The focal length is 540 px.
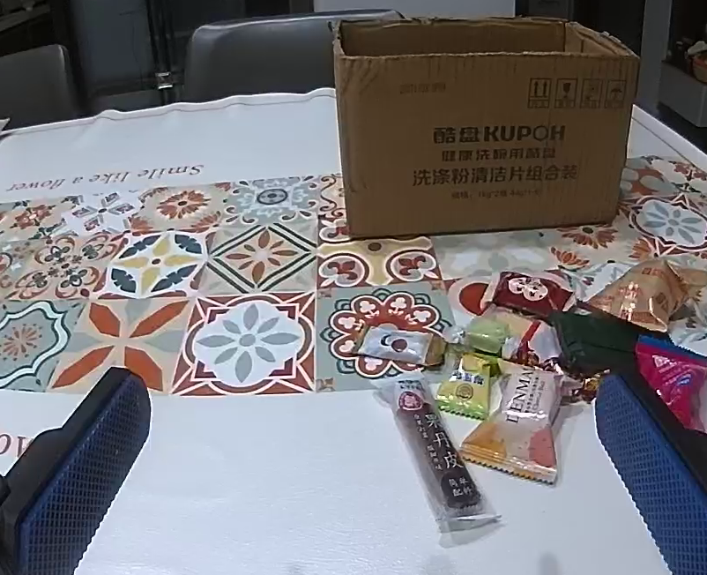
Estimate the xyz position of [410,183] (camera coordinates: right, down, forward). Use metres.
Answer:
(0.044, -0.079, 0.411)

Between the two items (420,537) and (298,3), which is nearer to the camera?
(420,537)

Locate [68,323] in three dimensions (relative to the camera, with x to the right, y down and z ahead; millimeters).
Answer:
(-219, 33, 377)

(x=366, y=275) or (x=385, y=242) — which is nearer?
(x=366, y=275)

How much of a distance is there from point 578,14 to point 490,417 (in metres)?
3.723

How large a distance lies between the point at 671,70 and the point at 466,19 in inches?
91.33

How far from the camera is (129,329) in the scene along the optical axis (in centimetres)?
37.0

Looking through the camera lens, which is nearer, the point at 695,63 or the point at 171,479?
the point at 171,479

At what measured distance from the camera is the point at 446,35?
1.545ft

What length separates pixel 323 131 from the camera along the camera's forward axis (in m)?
0.647

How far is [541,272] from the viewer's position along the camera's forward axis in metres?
0.395

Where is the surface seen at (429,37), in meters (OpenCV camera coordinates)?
(0.072, -0.236, 0.472)

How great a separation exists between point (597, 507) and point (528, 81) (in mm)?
287

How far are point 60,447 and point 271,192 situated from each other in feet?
1.520

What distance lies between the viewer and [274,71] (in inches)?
31.88

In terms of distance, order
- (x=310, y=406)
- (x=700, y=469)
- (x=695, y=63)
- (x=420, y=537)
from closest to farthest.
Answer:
(x=700, y=469)
(x=420, y=537)
(x=310, y=406)
(x=695, y=63)

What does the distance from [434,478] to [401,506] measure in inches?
0.96

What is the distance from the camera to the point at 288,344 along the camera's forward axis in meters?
0.352

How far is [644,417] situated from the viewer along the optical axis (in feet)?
0.285

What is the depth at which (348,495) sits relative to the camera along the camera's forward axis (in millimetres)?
263

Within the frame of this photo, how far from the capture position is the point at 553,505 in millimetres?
245

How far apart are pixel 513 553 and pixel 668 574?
0.260 feet

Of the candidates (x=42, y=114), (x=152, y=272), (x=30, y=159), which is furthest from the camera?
(x=42, y=114)
